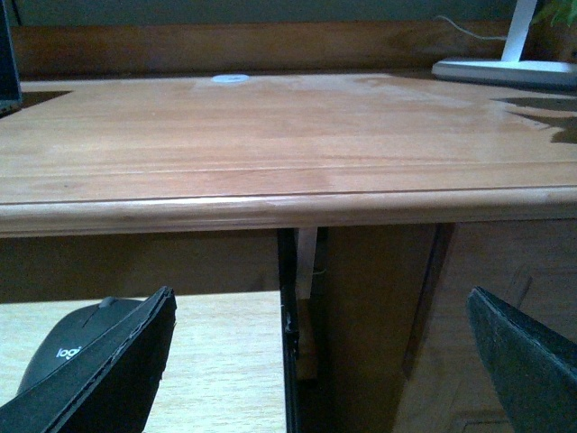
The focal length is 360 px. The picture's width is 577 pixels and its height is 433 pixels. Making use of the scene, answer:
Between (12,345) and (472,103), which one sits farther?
(472,103)

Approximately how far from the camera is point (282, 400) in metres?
0.19

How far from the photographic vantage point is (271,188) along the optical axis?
0.25 meters

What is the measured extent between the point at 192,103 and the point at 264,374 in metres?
0.38

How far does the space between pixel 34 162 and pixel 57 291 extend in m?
0.11

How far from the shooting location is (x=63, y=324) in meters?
0.21

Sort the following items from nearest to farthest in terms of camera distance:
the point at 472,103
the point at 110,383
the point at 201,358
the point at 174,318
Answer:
the point at 110,383 < the point at 174,318 < the point at 201,358 < the point at 472,103

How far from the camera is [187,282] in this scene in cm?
27.4

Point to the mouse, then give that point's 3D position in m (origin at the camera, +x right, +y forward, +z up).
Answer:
(59, 352), at (-0.123, 0.191, -0.071)

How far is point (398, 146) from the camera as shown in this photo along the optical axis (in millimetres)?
321

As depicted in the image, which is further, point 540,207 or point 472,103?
point 472,103

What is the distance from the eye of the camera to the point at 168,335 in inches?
3.74

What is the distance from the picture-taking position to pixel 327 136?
0.35 meters

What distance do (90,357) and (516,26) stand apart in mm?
771

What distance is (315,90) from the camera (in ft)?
1.77

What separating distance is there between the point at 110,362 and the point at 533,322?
9.3 cm

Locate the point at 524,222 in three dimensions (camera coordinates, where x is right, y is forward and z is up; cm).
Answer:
(17.6, 26.6, -0.1)

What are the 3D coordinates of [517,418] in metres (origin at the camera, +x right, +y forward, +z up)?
(0.053, 0.083, -0.046)
